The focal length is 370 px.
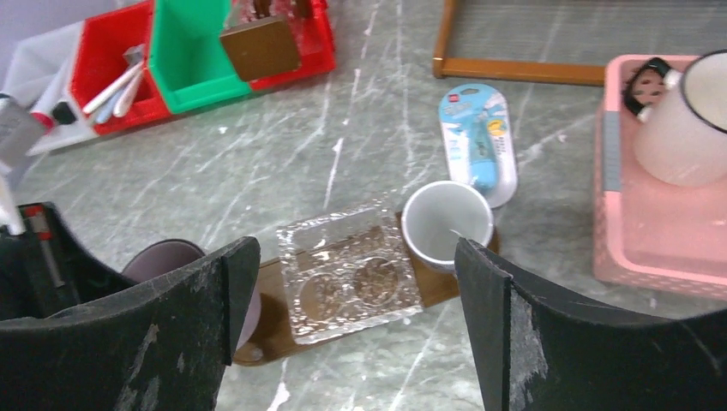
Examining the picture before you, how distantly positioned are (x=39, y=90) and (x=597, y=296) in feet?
2.624

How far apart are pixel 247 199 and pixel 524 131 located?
0.345m

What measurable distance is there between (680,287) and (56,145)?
772 millimetres

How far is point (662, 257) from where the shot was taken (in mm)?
346

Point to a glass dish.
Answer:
(351, 274)

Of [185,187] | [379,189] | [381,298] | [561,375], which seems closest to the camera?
[561,375]

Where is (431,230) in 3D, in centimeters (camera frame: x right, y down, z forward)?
(5.7, 2.5, 34.6)

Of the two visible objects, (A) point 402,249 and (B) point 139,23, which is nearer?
(A) point 402,249

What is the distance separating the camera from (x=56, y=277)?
210mm

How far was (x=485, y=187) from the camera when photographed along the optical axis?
0.395m

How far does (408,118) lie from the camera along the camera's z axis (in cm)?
46.6

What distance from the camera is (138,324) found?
0.074 metres

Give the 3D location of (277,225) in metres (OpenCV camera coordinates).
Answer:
(-0.111, 0.026, 0.446)

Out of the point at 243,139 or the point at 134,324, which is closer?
the point at 134,324

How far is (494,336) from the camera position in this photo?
10.4cm

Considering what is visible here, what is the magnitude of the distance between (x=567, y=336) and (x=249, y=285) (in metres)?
0.111

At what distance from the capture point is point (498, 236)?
388 mm

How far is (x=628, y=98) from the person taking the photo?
37.1cm

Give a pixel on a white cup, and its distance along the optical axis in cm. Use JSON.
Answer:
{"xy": [447, 222], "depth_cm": 34.5}
